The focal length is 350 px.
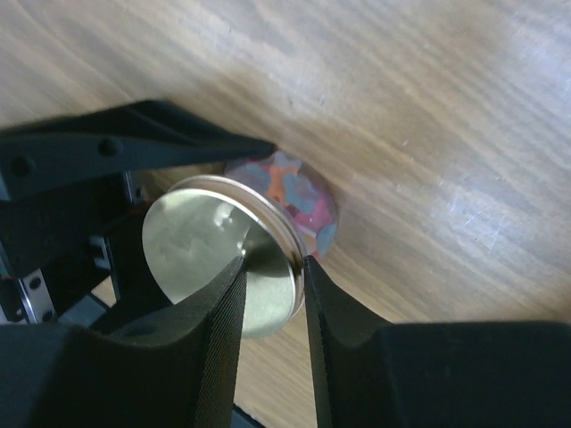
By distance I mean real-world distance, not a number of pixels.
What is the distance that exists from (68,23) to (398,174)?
0.212 m

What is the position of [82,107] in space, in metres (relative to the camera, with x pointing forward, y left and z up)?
(0.237, 0.140, 0.074)

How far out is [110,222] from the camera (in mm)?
202

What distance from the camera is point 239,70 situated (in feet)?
0.595

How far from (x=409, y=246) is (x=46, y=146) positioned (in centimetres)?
17.6

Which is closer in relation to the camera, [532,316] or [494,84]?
[494,84]

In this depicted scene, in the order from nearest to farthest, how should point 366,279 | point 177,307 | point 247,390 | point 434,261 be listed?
point 177,307 < point 434,261 < point 366,279 < point 247,390

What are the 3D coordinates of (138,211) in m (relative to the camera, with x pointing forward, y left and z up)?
(0.217, 0.093, 0.003)

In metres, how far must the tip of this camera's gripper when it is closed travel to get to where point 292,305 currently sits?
0.021

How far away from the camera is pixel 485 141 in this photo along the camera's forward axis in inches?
6.07

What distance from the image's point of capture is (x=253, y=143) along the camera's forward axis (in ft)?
0.620

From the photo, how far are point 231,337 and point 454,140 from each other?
0.129 metres

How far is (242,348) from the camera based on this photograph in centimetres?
30.4

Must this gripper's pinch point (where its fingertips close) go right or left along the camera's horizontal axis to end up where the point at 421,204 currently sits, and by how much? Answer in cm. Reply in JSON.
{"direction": "right", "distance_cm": 7.5}

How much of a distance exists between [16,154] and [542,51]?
198mm

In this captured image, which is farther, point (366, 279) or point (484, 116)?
point (366, 279)

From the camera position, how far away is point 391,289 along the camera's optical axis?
0.698ft

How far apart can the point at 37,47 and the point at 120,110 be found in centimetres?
10.5

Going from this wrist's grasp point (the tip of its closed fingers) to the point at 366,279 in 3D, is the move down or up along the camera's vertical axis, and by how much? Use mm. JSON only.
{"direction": "down", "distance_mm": 20}

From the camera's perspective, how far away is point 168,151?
0.163 m

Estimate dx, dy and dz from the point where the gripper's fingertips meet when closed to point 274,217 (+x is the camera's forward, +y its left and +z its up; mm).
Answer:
(-6, -1, 19)

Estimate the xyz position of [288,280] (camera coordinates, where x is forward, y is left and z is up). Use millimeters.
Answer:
(146, 0, -27)

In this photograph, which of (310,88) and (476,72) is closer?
(476,72)

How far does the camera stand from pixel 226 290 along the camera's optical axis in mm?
105

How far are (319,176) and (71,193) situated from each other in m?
0.125

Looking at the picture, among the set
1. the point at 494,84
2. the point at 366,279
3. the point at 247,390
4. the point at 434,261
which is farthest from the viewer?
the point at 247,390

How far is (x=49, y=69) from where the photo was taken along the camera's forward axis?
0.761 ft
